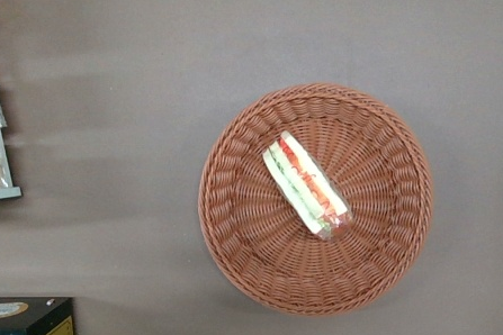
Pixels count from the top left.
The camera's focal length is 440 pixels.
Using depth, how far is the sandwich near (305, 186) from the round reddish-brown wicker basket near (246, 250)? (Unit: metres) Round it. 0.14
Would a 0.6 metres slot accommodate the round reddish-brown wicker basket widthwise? yes
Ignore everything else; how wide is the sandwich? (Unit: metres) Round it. 0.05
